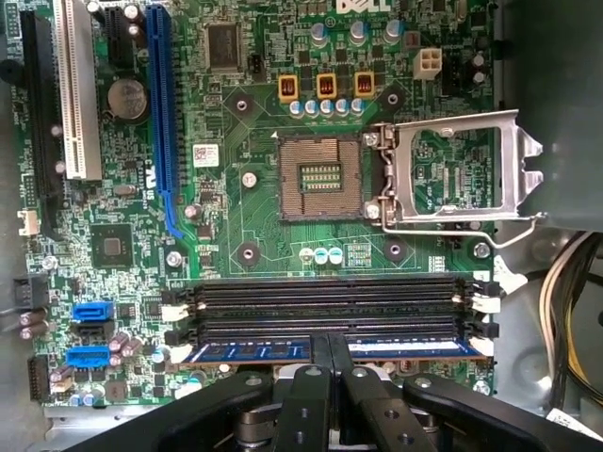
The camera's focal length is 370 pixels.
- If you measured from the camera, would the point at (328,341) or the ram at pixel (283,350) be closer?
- The point at (328,341) sits closer.
